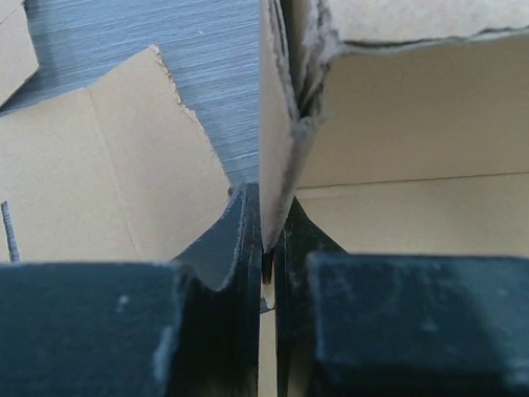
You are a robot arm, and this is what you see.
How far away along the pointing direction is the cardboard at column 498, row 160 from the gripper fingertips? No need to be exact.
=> Around 0.05 metres forward.
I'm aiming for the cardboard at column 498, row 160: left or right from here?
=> From what I can see, right.
